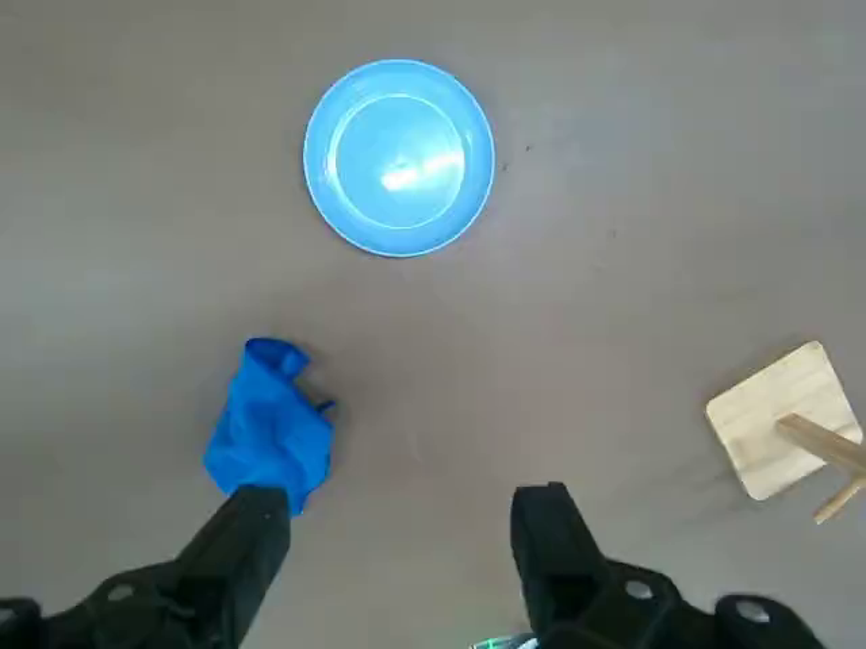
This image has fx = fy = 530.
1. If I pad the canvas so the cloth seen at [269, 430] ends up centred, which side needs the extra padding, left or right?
left
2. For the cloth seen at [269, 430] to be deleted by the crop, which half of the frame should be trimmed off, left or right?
left
